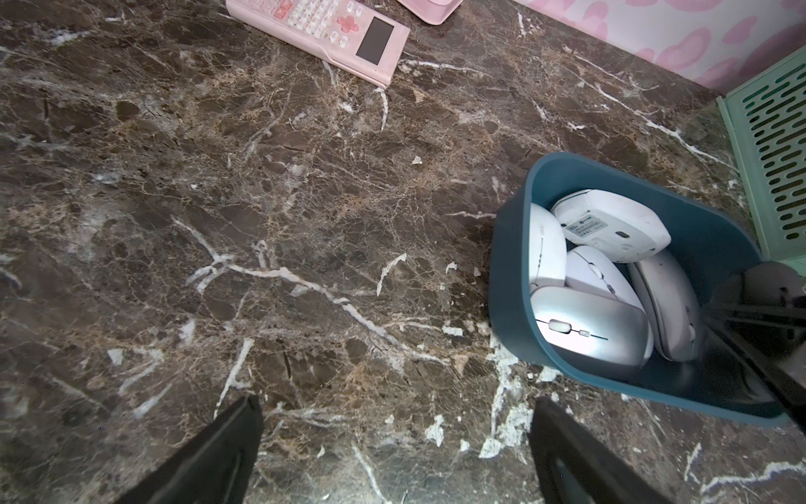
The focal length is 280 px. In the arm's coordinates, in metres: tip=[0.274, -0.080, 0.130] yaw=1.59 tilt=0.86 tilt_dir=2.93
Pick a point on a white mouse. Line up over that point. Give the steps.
White mouse: pixel (547, 238)
Spot straight below the gripper: (352, 387)
Offset right in the image ≈ 0.155 m
Offset up in the image ≈ 0.106 m
Image right, in the arm's axes = (cos(yaw), sin(yaw)) = (cos(1.59), sin(1.59)) = (-0.019, 1.000)
Image up, in the arm's axes = (-sin(yaw), cos(yaw)) = (-1.000, -0.019)
Move = offset right × image right + offset up × image up = 0.155 × (-0.019, 1.000) + 0.106 × (-1.000, -0.019) = (-0.109, 0.153) m
Goal = tip + move = (0.274, -0.080) + (-0.109, 0.153) = (0.165, 0.073) m
Distance to move = √((-0.109)² + 0.153²) = 0.188 m
Lined up already (within 0.02 m)? 0.188 ≥ 0.02, so no
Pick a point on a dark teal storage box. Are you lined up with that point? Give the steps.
Dark teal storage box: pixel (715, 250)
Spot straight below the gripper: (352, 387)
Offset right in the image ≈ 0.331 m
Offset up in the image ≈ 0.106 m
Image right, in the arm's axes = (cos(yaw), sin(yaw)) = (cos(1.59), sin(1.59)) = (-0.019, 1.000)
Image up, in the arm's axes = (-sin(yaw), cos(yaw)) = (-1.000, -0.019)
Move = offset right × image right + offset up × image up = 0.331 × (-0.019, 1.000) + 0.106 × (-1.000, -0.019) = (-0.112, 0.329) m
Goal = tip + move = (0.274, -0.080) + (-0.112, 0.329) = (0.162, 0.249) m
Distance to move = √((-0.112)² + 0.329²) = 0.348 m
Lined up (within 0.02 m)? 0.348 ≥ 0.02, so no
